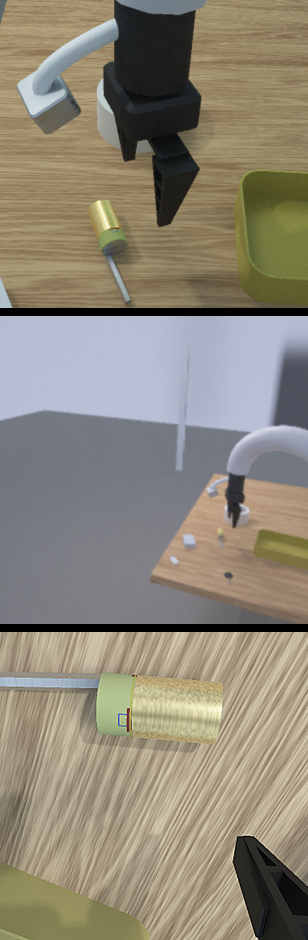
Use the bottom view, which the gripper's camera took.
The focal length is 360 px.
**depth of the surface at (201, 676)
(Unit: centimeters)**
Close to 16.2 centimeters.

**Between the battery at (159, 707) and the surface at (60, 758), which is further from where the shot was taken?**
I'd go with the surface at (60, 758).

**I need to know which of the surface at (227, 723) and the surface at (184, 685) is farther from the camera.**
That's the surface at (227, 723).

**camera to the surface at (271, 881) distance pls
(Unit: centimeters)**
9.5 centimeters, roughly.

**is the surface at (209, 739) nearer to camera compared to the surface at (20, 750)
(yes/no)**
Yes.

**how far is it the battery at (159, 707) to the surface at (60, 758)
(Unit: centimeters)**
Just about 6.6 centimeters.

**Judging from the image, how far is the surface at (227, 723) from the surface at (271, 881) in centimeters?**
Straight line: 9.3 centimeters.

